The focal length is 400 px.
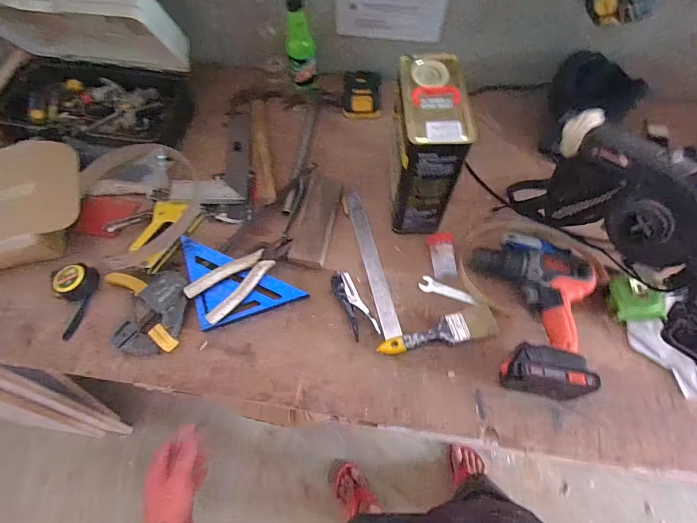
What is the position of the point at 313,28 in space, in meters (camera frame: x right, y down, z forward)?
(-0.072, -0.480, 0.802)

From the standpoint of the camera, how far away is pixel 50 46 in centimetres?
79.4

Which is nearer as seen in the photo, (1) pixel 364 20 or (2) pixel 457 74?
(2) pixel 457 74

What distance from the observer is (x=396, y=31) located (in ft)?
2.607

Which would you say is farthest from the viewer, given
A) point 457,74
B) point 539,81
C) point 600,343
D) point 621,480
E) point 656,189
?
point 621,480

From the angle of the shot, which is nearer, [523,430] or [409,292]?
[523,430]

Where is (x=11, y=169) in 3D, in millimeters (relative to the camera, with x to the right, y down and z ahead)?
(-612, -168, 702)

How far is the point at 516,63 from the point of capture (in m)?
0.751

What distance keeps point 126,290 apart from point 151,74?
0.486 m

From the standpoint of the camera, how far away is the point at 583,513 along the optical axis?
122.7cm

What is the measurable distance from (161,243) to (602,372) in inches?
29.46

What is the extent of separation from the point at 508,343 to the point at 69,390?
1.184 m

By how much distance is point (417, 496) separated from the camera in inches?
48.30

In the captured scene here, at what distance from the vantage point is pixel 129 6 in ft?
2.031

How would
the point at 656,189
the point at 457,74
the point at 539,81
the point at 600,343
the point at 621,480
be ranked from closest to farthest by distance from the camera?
the point at 656,189 < the point at 457,74 < the point at 600,343 < the point at 539,81 < the point at 621,480

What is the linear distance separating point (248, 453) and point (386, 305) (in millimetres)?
890

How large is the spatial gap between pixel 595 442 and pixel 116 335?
74.2cm

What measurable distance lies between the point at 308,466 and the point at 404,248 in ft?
3.079

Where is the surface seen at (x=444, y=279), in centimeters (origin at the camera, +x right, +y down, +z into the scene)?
(16.5, 3.1, 68.4)

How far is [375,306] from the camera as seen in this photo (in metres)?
0.662

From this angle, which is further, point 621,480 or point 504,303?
point 621,480

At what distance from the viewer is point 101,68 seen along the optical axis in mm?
831

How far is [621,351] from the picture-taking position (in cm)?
63.1
